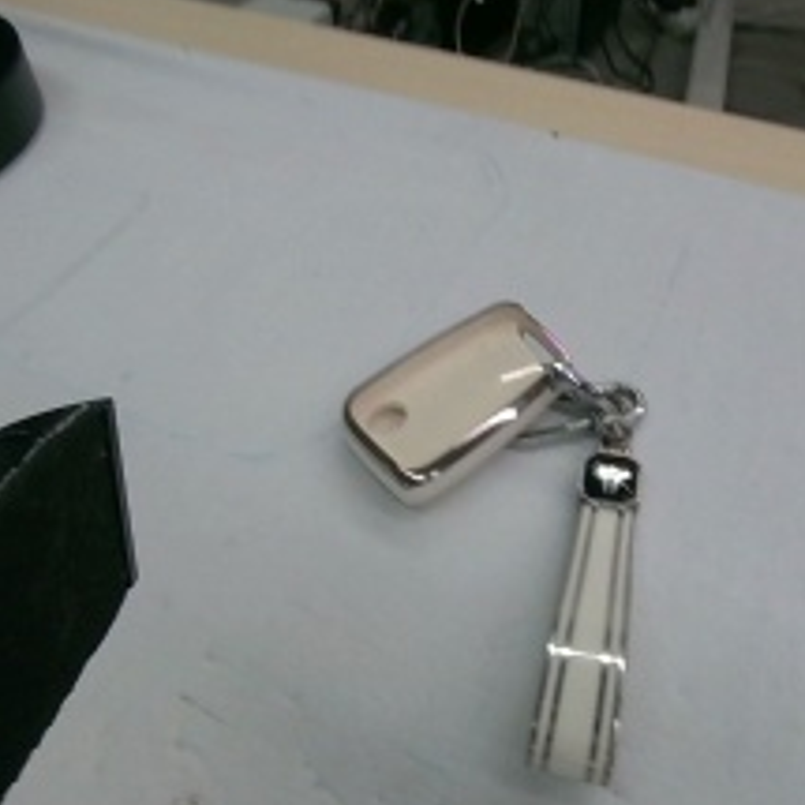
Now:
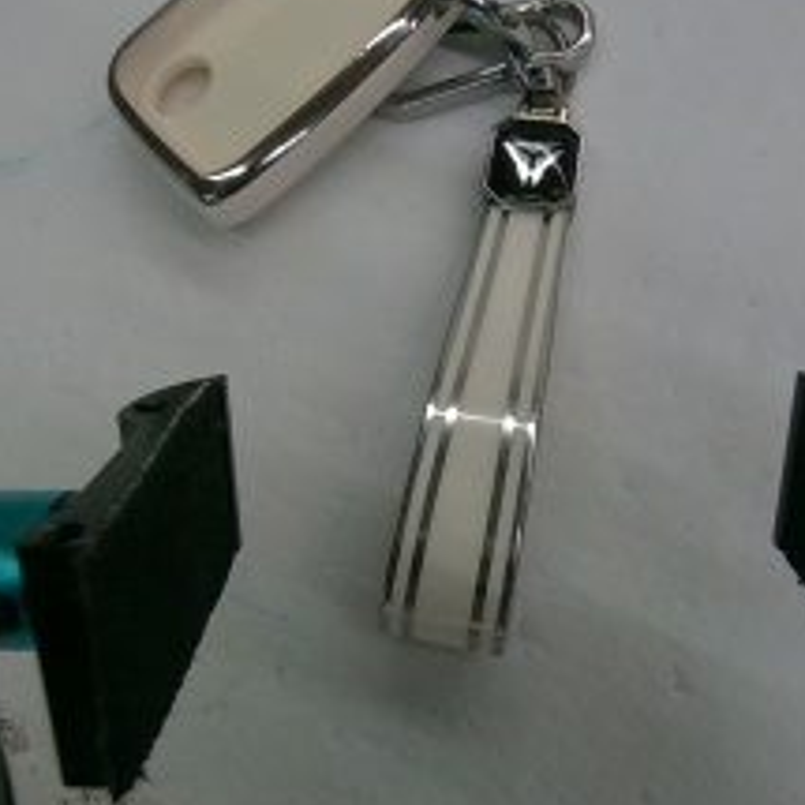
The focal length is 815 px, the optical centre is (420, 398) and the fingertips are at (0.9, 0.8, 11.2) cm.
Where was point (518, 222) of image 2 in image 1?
[603, 515]
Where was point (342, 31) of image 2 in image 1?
[492, 394]
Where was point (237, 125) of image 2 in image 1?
[424, 443]
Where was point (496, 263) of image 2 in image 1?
[590, 539]
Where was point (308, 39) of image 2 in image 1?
[470, 397]
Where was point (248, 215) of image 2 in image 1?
[427, 499]
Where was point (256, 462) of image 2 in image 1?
[426, 662]
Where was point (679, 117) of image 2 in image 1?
[701, 461]
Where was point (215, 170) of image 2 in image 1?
[412, 468]
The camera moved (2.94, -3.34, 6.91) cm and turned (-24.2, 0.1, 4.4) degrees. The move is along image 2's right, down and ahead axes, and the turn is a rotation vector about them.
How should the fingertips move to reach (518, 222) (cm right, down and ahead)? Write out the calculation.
In image 1: (603, 515)
Lens distortion: small
Without the rotation = (603, 515) rotated by (24.2, -0.1, -4.4) degrees = (603, 149)
Disparity in x = 603 − 518 = 85 px
Pixels from centre = 603 − 420 = 183 px
Depth = (focal length × move right − pixels from centre × move ahead) ÷ disparity = (815 × 2.94 − 183 × 6.91) ÷ 85 = (2396.1 − 1264.53) ÷ 85 = 1131.57 ÷ 85 = 13.3 cm
Right of the camera = (x − centre x) × depth ÷ focal length = (518 − 420) × 13.3 ÷ 815 = 1.6 cm
Down from the camera = (y − centre y) × depth ÷ focal length = (222 − 398) × 13.3 ÷ 815 = -2.9 cm
Offset = (right, down, depth) − fingertips = (1.6, -2.9, 13.3) − (0.9, 0.8, 11.2) = (0.7, -3.7, 2.1) cm
If I closed now, would that point be between the fingertips? no
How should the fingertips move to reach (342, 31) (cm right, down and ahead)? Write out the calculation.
In image 1: (492, 394)
Lens distortion: small
Without the rotation = (492, 394) rotated by (24.2, -0.1, -4.4) degrees = (483, 21)
Disparity in x = 483 − 342 = 141 px
Pixels from centre = 483 − 420 = 63 px
Depth = (focal length × move right − pixels from centre × move ahead) ÷ disparity = (815 × 2.94 − 63 × 6.91) ÷ 141 = (2396.1 − 435.33) ÷ 141 = 1960.77 ÷ 141 = 13.9 cm
Right of the camera = (x − centre x) × depth ÷ focal length = (342 − 420) × 13.9 ÷ 815 = -1.3 cm
Down from the camera = (y − centre y) × depth ÷ focal length = (31 − 398) × 13.9 ÷ 815 = -6.3 cm
Offset = (right, down, depth) − fingertips = (-1.3, -6.3, 13.9) − (0.9, 0.8, 11.2) = (-2.2, -7.1, 2.7) cm
If I closed now, would that point be between the fingertips? no
